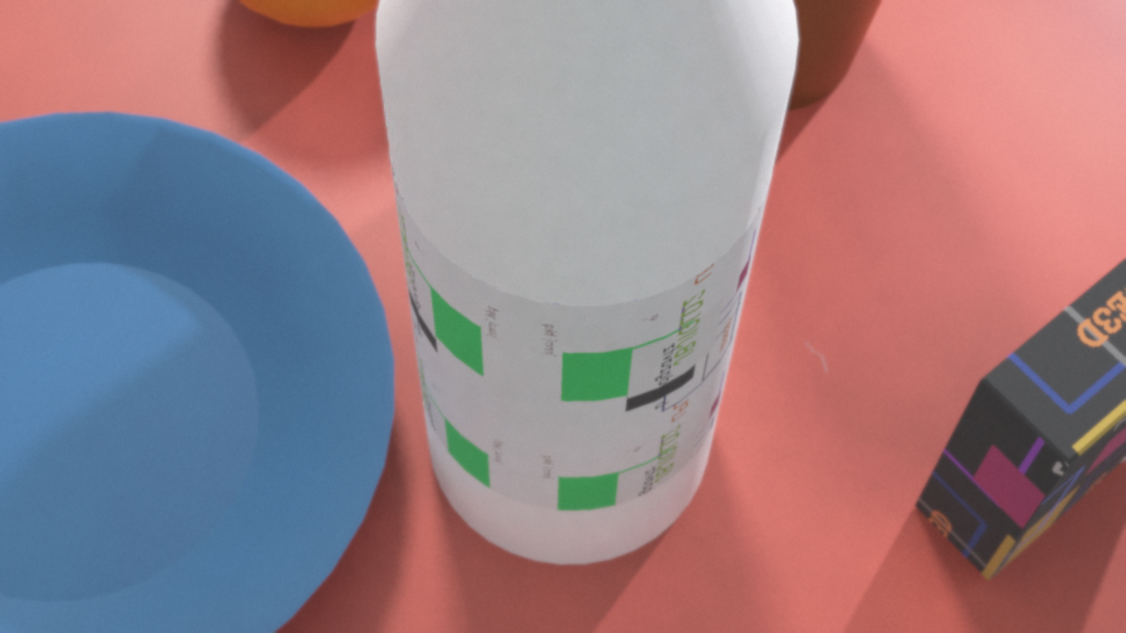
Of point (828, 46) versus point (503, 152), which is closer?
point (503, 152)

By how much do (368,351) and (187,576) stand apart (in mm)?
74

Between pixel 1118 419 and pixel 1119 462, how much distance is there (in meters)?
0.084

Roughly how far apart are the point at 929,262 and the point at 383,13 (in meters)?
0.241

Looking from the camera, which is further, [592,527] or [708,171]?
[592,527]

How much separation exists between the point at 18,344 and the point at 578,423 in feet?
0.608

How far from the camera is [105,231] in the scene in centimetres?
51.6

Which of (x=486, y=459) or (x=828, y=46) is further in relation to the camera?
(x=828, y=46)

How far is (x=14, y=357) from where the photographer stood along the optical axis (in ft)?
1.649

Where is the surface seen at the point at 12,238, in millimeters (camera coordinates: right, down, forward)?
(-153, -22, 514)

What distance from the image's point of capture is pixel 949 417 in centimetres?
50.3

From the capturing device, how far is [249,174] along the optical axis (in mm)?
509

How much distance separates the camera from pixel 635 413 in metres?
0.400

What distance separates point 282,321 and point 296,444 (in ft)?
0.119

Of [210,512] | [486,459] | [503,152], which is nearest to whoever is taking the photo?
[503,152]

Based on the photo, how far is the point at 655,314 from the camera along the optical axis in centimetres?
35.8

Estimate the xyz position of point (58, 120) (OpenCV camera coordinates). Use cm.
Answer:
(-14.0, -5.4, 51.4)

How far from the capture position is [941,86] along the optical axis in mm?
551

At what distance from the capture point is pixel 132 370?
501mm

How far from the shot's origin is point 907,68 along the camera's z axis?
0.553m

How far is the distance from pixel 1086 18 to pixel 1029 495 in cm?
19.2

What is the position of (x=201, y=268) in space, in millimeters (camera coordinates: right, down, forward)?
(-100, -13, 512)

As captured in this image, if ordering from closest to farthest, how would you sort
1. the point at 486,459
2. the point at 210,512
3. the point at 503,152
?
the point at 503,152
the point at 486,459
the point at 210,512
